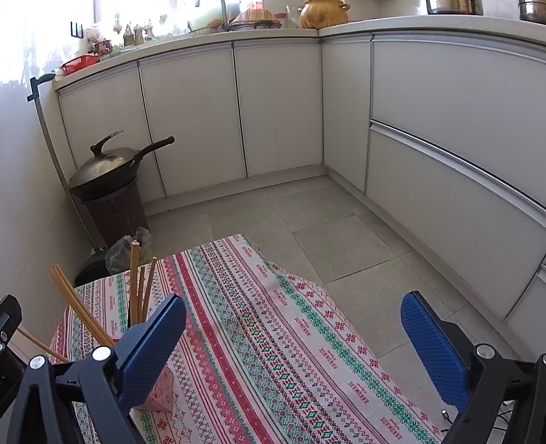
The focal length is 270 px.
[INFO] more distant: pixel 497,105 or the basket near 159,393: pixel 497,105
[INFO] greater camera distance (pixel 371,337, pixel 164,232): pixel 164,232
[INFO] camera range to pixel 208,375: 33.6 cm
[INFO] how much farther pixel 281,75 is than pixel 272,313: 62.8 cm
